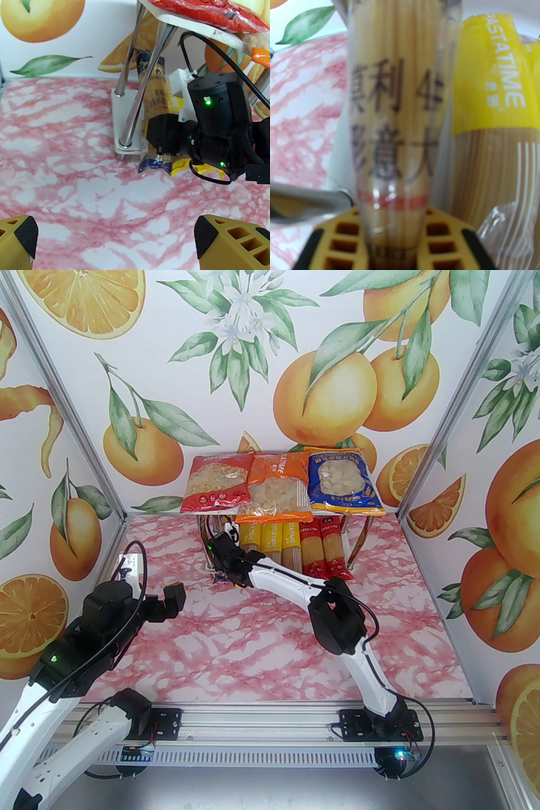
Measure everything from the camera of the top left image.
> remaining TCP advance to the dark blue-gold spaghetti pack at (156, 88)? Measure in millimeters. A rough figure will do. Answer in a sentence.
For the fingertips to be even with the dark blue-gold spaghetti pack at (156, 88), the arm must advance 294 mm.
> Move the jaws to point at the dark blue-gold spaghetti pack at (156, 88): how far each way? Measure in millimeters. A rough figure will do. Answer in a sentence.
Lining up the fingers on the dark blue-gold spaghetti pack at (156, 88) means moving them 102 mm right and 12 mm up.
